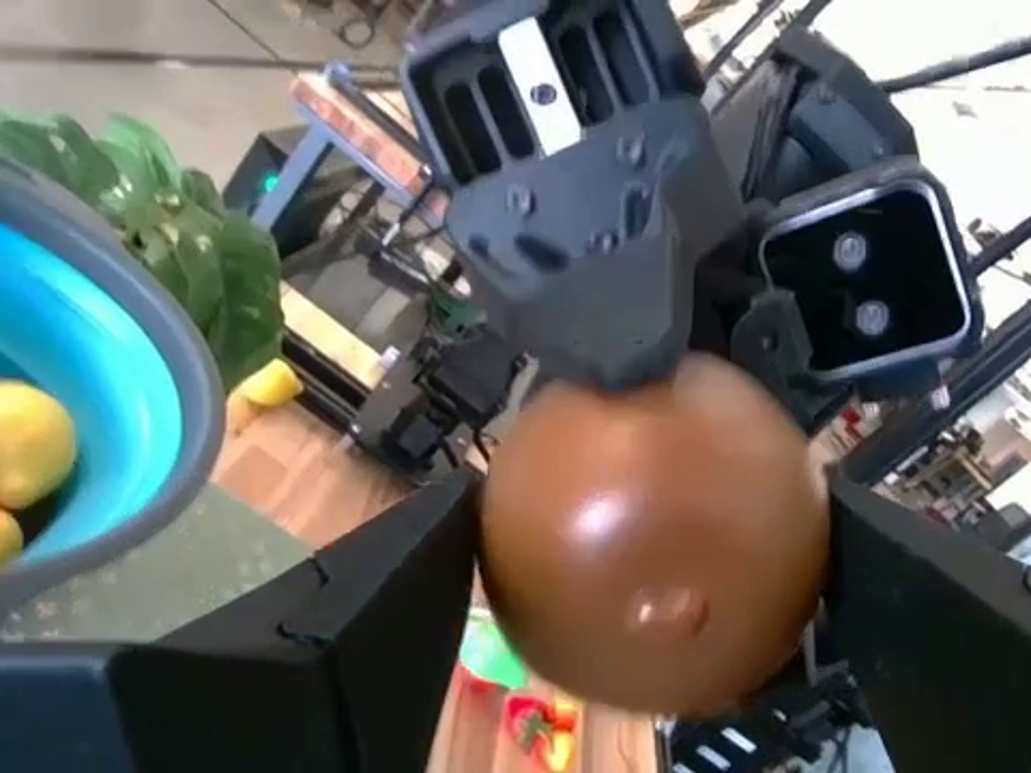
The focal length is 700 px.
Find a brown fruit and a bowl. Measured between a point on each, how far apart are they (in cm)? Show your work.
Brown fruit: pixel (656, 486), depth ~ 8.4 cm
Bowl: pixel (31, 301), depth ~ 27.8 cm
Offset in the image plane ~ 23.5 cm
Depth offset = 27.8 - 8.4 = 19.4 cm
Straight-line distance = sqrt(offset in the image plane**2 + depth offset**2) = sqrt(23.5**2 + 19.4**2) = 30.5 cm
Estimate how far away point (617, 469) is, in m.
0.09
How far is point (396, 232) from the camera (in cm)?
291.2
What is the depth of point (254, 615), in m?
0.06
